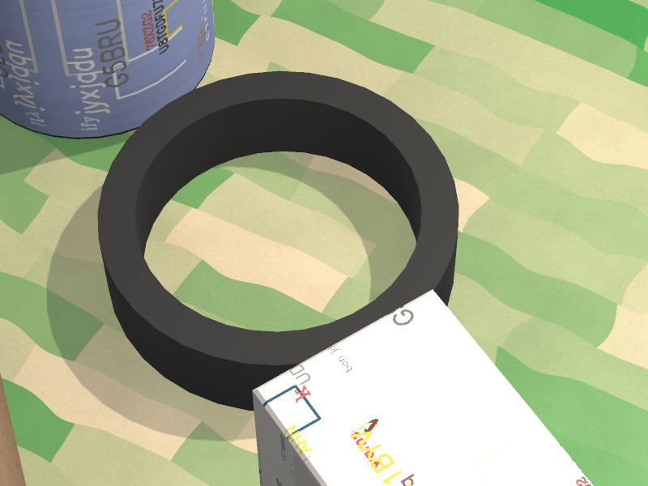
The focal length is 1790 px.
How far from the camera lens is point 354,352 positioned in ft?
1.19

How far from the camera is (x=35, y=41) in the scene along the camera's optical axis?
18.91 inches

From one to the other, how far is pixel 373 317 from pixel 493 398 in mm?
101

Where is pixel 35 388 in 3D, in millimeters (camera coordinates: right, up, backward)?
(-76, -38, -472)

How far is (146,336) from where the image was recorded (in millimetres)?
464

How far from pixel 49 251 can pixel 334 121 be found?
0.09 m

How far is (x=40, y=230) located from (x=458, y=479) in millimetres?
193

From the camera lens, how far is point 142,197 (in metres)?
0.48

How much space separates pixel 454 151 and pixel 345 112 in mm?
39

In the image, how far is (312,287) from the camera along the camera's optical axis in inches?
19.27

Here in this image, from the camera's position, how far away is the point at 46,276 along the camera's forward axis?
1.615 feet

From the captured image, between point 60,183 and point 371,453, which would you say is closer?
point 371,453

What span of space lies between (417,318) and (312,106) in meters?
0.14

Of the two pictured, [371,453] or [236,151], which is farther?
[236,151]

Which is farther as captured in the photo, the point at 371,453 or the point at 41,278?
the point at 41,278

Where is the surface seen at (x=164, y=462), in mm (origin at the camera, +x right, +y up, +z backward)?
(-41, -56, -459)

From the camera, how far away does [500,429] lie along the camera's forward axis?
353mm

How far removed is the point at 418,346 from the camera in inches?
14.34

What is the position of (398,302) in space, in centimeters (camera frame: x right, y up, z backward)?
(1.9, -1.5, -45.8)

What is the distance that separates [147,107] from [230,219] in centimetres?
4.1

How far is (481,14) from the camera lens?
1.789 ft
